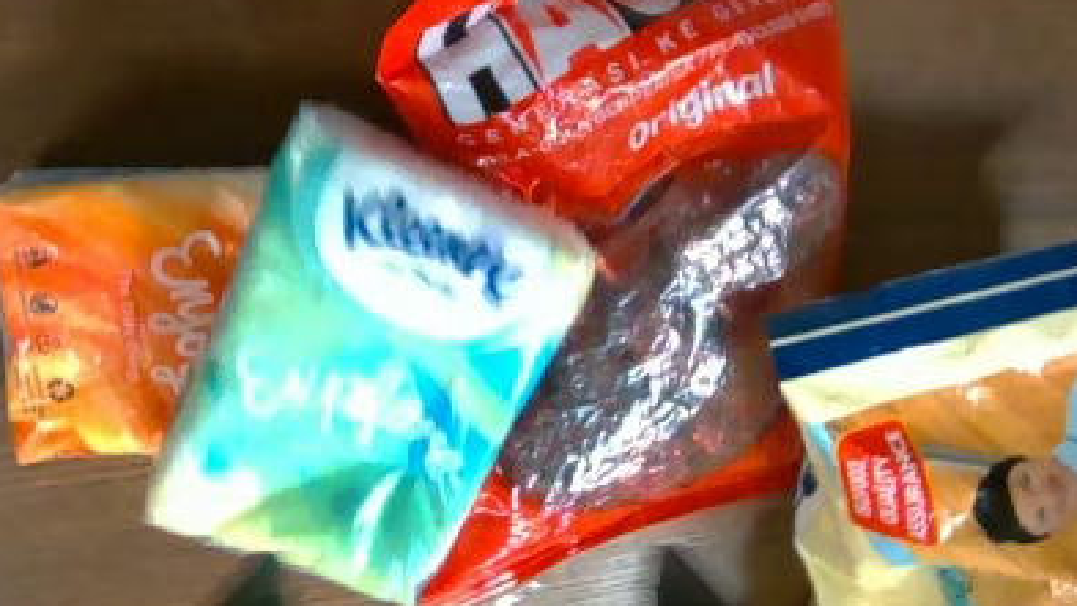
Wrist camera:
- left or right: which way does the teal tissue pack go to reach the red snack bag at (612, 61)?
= right
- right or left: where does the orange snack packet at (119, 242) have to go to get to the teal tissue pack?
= right
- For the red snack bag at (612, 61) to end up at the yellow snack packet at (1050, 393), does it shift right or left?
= right
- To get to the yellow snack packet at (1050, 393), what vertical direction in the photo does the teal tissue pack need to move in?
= down
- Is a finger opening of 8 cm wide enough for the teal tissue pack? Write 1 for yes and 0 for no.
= 1
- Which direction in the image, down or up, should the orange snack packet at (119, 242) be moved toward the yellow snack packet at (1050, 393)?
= down
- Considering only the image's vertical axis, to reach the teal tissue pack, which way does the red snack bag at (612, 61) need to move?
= down
